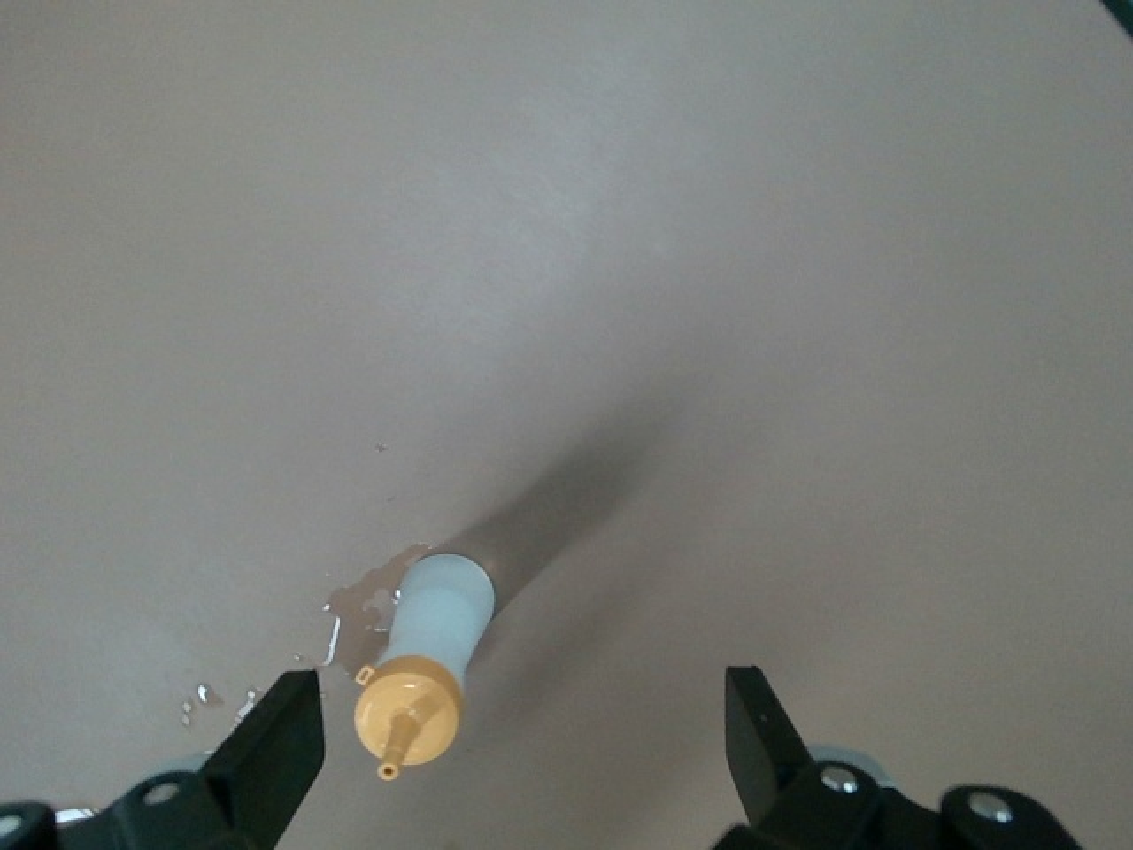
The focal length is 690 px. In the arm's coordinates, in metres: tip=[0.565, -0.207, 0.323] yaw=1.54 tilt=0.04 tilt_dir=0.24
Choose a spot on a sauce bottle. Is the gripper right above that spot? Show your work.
Sauce bottle: at (425, 647)
Going straight down, the gripper lands at: (545, 439)
Error right in the picture ≈ -0.068 m
Error up in the picture ≈ -0.097 m
Picture right, in the arm's axes = (cos(yaw), sin(yaw)) = (cos(1.54), sin(1.54)) = (0.031, 1.000)
Picture up, in the arm's axes = (-sin(yaw), cos(yaw)) = (-1.000, 0.031)
Move = error right × picture right + error up × picture up = -0.068 × (0.031, 1.000) + (-0.097) × (-1.000, 0.031) = (0.095, -0.071) m
Goal = tip + move = (0.565, -0.207) + (0.095, -0.071) = (0.660, -0.278) m
Distance to move = √(0.095² + (-0.071)²) = 0.119 m
Lined up (within 0.02 m)? 0.119 ≥ 0.02, so no
